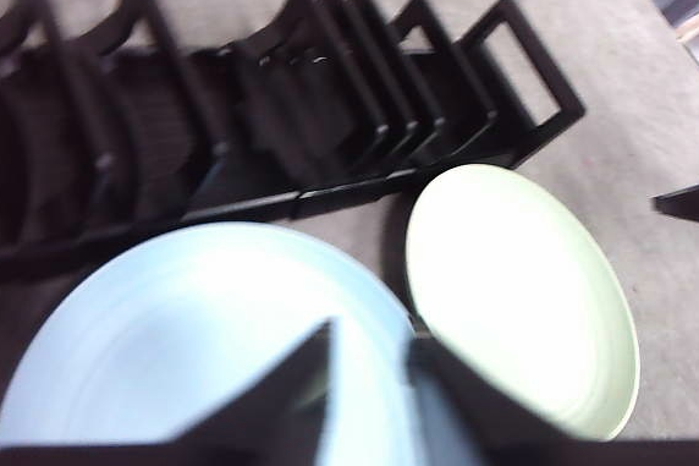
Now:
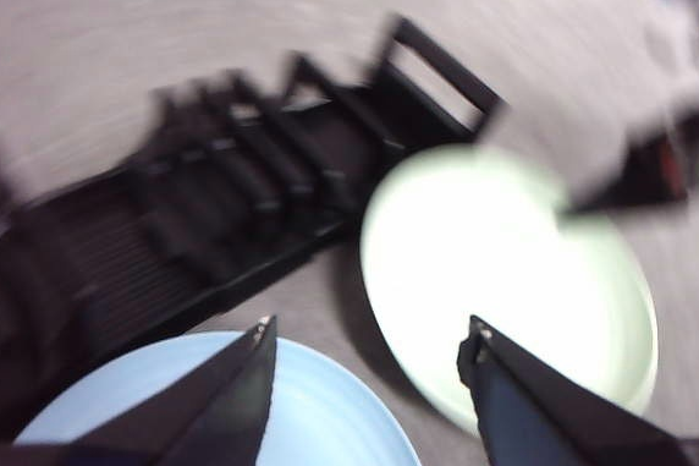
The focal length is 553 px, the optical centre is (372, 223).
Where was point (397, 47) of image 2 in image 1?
[498, 24]
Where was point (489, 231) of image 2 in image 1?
[531, 225]
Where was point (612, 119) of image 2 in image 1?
[646, 162]
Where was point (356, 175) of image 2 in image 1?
[443, 131]
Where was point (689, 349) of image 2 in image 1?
[673, 383]
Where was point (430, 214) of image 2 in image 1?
[488, 192]
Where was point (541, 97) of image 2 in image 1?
[592, 120]
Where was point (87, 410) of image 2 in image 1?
[167, 266]
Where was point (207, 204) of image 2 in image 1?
[301, 112]
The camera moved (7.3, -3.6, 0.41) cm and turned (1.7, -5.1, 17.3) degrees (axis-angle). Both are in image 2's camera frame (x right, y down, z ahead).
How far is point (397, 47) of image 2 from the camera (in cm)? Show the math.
Same point in image 1: (498, 24)
Lens distortion: small
Corrected for the turn = (498, 24) rotated by (-1.7, 5.1, -17.3) degrees = (485, 3)
Shift in x = 485 - 397 = 88 px
Pixels from centre = 485 - 372 = 113 px
Depth = (focal length · move right - pixels from centre · move ahead) / shift = (553 · 7.3 - 113 · 0.41) / 88 = (4036.9 - 46.33) / 88 = 3990.57 / 88 = 45.3 cm
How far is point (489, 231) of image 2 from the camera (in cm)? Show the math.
Same point in image 1: (531, 225)
Lens distortion: small
Corrected for the turn = (531, 225) rotated by (-1.7, 5.1, -17.3) degrees = (581, 185)
Shift in x = 581 - 489 = 92 px
Pixels from centre = 581 - 372 = 209 px
Depth = (focal length · move right - pixels from centre · move ahead) / shift = (553 · 7.3 - 209 · 0.41) / 92 = (4036.9 - 85.69) / 92 = 3951.21 / 92 = 42.9 cm
